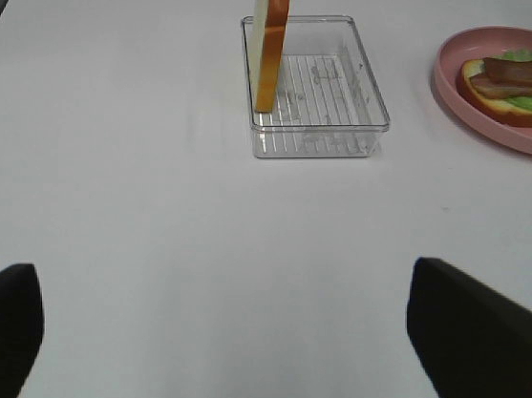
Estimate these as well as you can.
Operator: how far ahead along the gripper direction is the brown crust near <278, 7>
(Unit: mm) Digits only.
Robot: 362
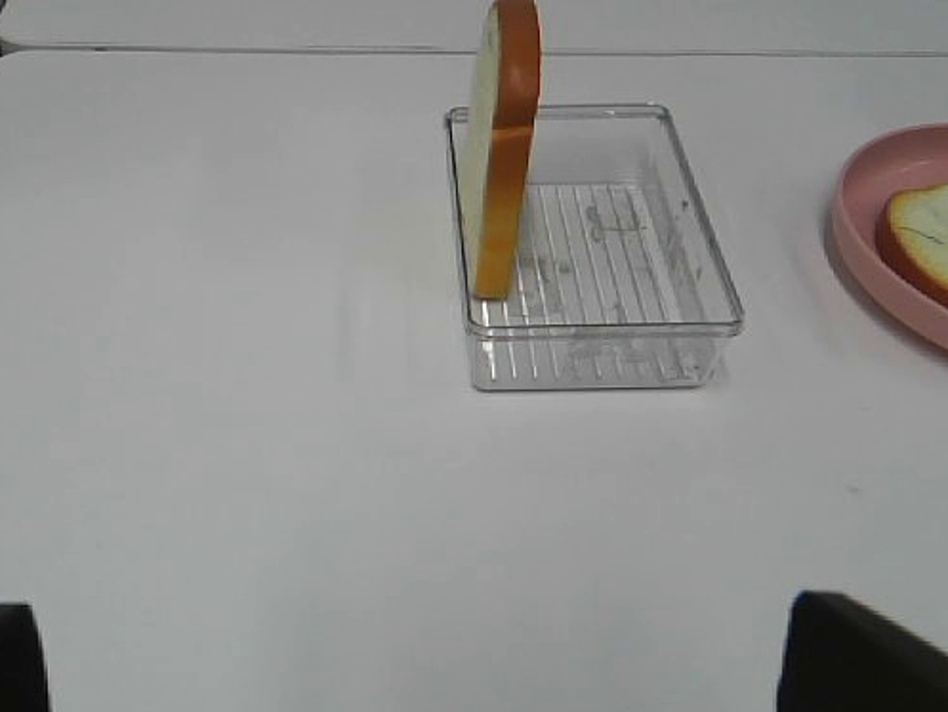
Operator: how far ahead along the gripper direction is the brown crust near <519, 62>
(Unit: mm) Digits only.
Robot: 367
